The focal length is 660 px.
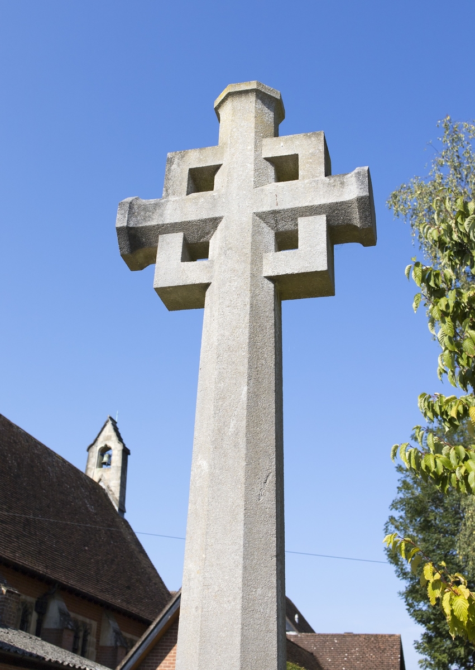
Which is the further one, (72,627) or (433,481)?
(72,627)

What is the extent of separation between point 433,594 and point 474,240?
2590 mm

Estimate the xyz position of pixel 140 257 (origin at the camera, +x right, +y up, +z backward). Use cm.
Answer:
(-60, 48, -409)

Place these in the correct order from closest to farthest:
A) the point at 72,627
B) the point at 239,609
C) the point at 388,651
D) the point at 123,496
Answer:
1. the point at 239,609
2. the point at 72,627
3. the point at 388,651
4. the point at 123,496

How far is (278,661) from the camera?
273 centimetres

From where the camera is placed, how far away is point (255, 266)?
3613mm

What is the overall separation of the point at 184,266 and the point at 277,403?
1.03 meters

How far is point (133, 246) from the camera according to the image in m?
4.03

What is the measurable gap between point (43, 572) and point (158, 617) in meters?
5.00

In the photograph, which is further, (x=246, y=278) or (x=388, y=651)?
(x=388, y=651)

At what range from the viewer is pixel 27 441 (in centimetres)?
2536

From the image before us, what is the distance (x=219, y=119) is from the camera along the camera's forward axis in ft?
14.4

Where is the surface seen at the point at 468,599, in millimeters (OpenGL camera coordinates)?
(1371, -1568, -3920)

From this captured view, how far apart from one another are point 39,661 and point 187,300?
13.2 m

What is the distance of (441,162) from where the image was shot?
1414 centimetres

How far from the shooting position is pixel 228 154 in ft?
13.4

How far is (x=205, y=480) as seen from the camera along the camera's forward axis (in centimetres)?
317

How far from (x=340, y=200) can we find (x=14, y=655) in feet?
42.7

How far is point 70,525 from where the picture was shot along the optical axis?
23.7m

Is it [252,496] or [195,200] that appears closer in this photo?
[252,496]

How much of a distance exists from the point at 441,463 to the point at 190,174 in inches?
93.7

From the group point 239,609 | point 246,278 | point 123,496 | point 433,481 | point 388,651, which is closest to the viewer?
point 239,609

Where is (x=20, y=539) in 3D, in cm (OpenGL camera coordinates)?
(-642, -605, -1953)
